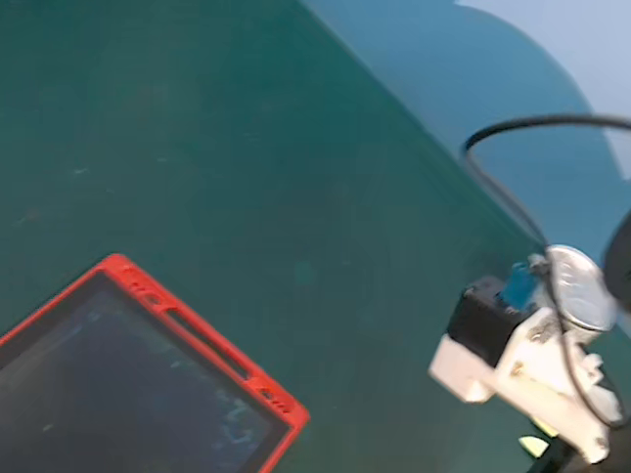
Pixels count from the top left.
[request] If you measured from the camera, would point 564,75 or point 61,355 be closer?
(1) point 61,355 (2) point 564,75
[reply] (1)
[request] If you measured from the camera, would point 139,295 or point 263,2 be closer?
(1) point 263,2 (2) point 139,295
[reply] (2)
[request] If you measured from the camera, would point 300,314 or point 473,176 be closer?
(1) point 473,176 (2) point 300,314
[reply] (2)
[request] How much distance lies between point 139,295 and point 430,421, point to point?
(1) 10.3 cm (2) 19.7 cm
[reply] (2)
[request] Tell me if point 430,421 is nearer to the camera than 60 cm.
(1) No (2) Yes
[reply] (2)
